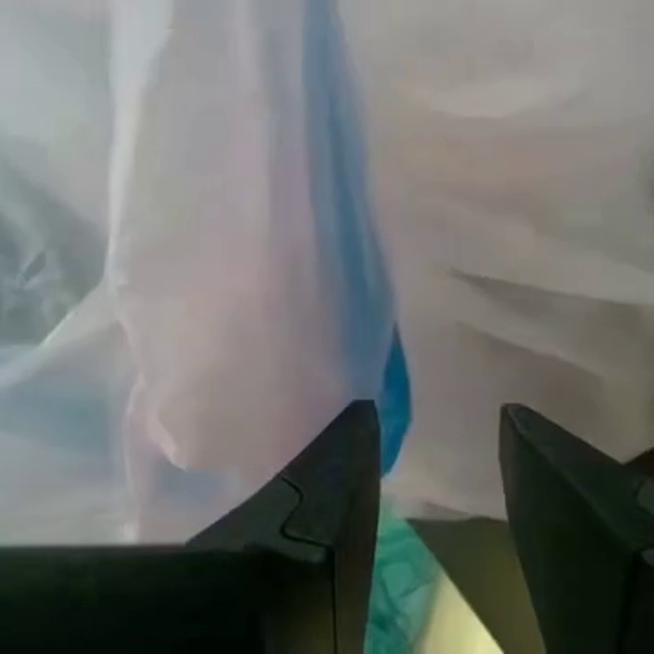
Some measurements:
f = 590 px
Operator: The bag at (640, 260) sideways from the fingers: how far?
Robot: right by 65 mm
